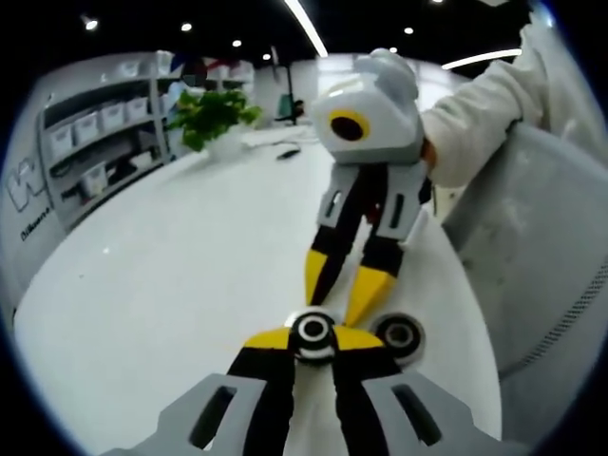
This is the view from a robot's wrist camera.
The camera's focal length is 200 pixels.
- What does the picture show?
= Two yellow-tipped grippers meet at a small round ringed object over a white table, with another round object beside it and a plant and shelves behind.
- How far apart are pixel (247,332) and pixel (175,320) in real space, point to point, in meters? Digits only.
= 0.077
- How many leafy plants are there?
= There is one leafy green plant.
- Which has the larger depth value, pixel (436,95) or pixel (436,304)?
= pixel (436,95)
- depth from camera for pixel (174,206)
Give it in meters. Digits only.
= 0.370
- Of pixel (247,332) and the metal wheel located at (313,332), which one is farther from the camera?
= pixel (247,332)
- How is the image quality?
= The image is somewhat soft and blurry, with strong fisheye distortion and dark corners.
